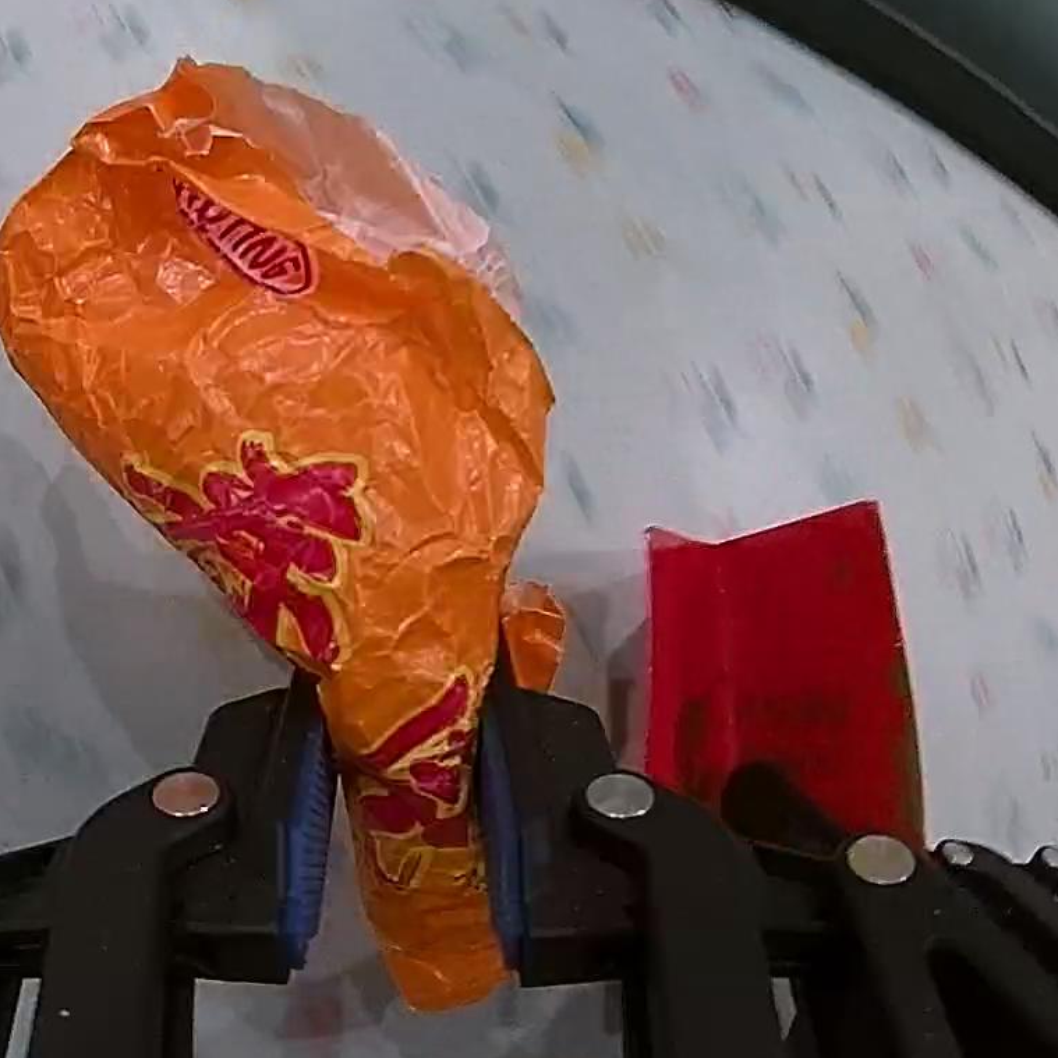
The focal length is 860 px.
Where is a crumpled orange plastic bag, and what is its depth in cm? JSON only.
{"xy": [273, 396], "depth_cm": 9.0}
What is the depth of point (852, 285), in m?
0.229
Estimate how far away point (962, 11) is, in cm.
52.4
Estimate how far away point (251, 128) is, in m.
0.097
